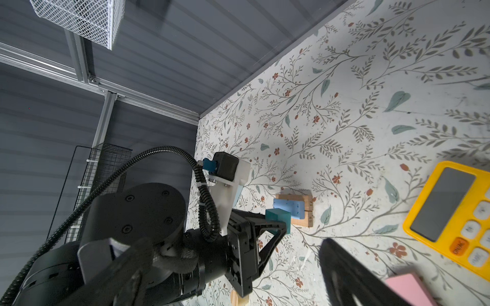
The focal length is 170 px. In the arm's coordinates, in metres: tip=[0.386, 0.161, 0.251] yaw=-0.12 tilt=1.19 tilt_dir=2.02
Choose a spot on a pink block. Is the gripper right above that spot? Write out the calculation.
Pink block: pixel (407, 286)
Going straight down, the gripper lands at: (380, 238)
Gap right in the picture ≈ 0.016 m
Gap up in the picture ≈ -0.043 m
Picture right, in the arm's axes = (cos(yaw), sin(yaw)) = (cos(-0.12), sin(-0.12)) = (0.993, -0.120)
Picture up, in the arm's axes = (-sin(yaw), cos(yaw)) = (0.120, 0.993)
Move = gap right · picture right + gap up · picture up = 0.016 · (0.993, -0.120) + (-0.043) · (0.120, 0.993) = (0.011, -0.045) m
Target = tip + move = (0.386, 0.161) + (0.011, -0.045) = (0.397, 0.116) m
Distance to move = √(0.011² + (-0.045)²) = 0.046 m
Lined up (within 0.02 m)? 0.046 ≥ 0.02, so no
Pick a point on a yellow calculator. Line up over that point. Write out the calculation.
Yellow calculator: pixel (439, 220)
Going straight down, the gripper lands at: (380, 238)
Gap right in the picture ≈ 0.061 m
Gap up in the picture ≈ 0.017 m
Picture right, in the arm's axes = (cos(yaw), sin(yaw)) = (cos(-0.12), sin(-0.12)) = (0.993, -0.120)
Picture up, in the arm's axes = (-sin(yaw), cos(yaw)) = (0.120, 0.993)
Move = gap right · picture right + gap up · picture up = 0.061 · (0.993, -0.120) + 0.017 · (0.120, 0.993) = (0.063, 0.010) m
Target = tip + move = (0.386, 0.161) + (0.063, 0.010) = (0.449, 0.171) m
Distance to move = √(0.063² + 0.010²) = 0.064 m
Already lined up (within 0.02 m)? 0.064 ≥ 0.02, so no
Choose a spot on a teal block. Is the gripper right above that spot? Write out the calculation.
Teal block: pixel (274, 214)
Going straight down, the gripper lands at: (380, 238)
Gap right in the picture ≈ -0.102 m
Gap up in the picture ≈ 0.032 m
Picture right, in the arm's axes = (cos(yaw), sin(yaw)) = (cos(-0.12), sin(-0.12)) = (0.993, -0.120)
Picture up, in the arm's axes = (-sin(yaw), cos(yaw)) = (0.120, 0.993)
Move = gap right · picture right + gap up · picture up = -0.102 · (0.993, -0.120) + 0.032 · (0.120, 0.993) = (-0.097, 0.044) m
Target = tip + move = (0.386, 0.161) + (-0.097, 0.044) = (0.289, 0.205) m
Distance to move = √((-0.097)² + 0.044²) = 0.107 m
Lined up (within 0.02 m)? 0.107 ≥ 0.02, so no
